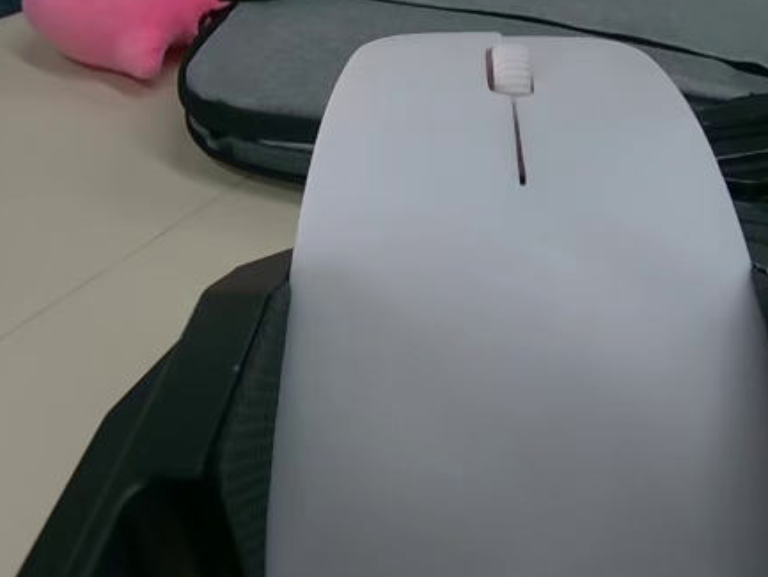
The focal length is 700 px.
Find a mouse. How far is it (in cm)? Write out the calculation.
Position in the image: (531, 434)
Edges: (286, 331), (765, 331)
Size in the image = 765 − 286 = 479 px
Actual size ≈ 5.4 cm
Distance from the camera = focal length × actual size / size in the image = 700 × 5.4 / 479 = 7.9 cm
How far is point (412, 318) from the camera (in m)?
0.077
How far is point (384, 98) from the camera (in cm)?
10.2
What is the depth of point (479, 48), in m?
0.115
